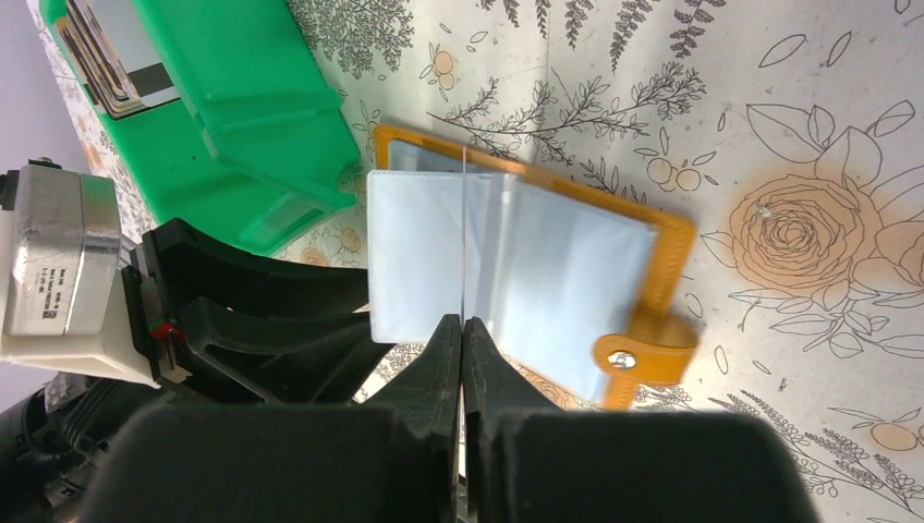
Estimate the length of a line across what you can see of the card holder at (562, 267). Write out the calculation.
Actual size ~ 12.9 cm
Edges: (370, 228), (678, 318)
Apparent size = sqrt((678 - 370)**2 + (318 - 228)**2) = 321 px
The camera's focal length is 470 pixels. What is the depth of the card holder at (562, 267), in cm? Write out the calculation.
Distance = focal length * actual size / apparent size = 470 * 12.9 / 321 = 18.9 cm
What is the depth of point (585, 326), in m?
0.208
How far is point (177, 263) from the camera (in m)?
0.204
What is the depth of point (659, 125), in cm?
16.5
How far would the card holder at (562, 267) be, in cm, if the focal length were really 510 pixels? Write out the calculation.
Distance = focal length * actual size / apparent size = 510 * 12.9 / 321 = 20.5 cm
